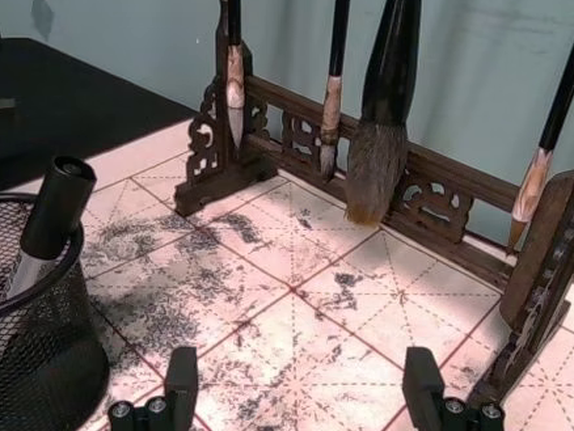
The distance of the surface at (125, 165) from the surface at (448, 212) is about 30.0 centimetres.
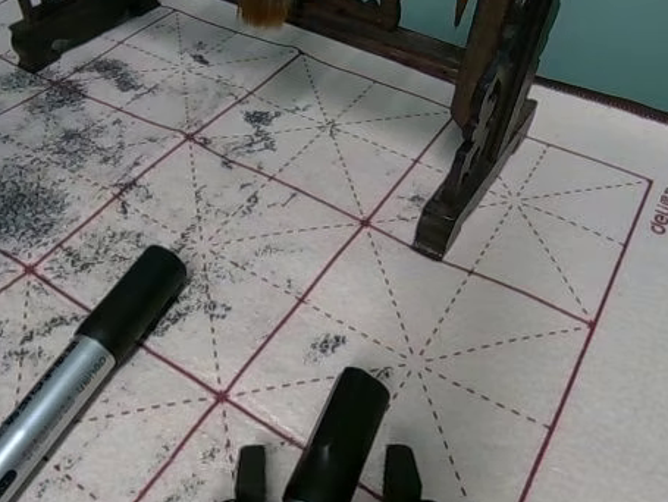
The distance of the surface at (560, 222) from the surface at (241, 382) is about 15.7 centimetres.
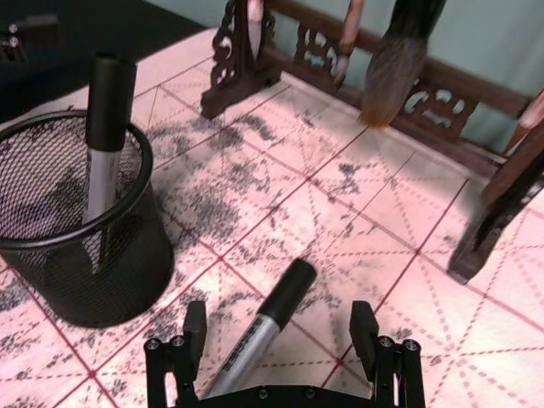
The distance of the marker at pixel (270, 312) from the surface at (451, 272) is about 13.2 centimetres.
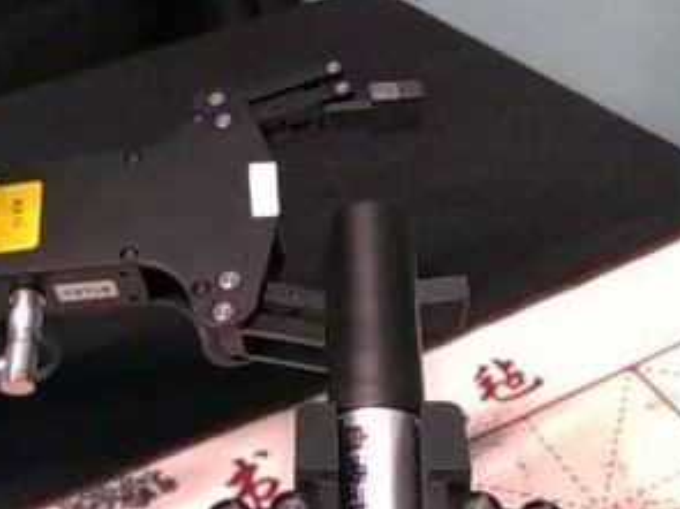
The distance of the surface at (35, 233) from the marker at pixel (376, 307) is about 13.7 centimetres.
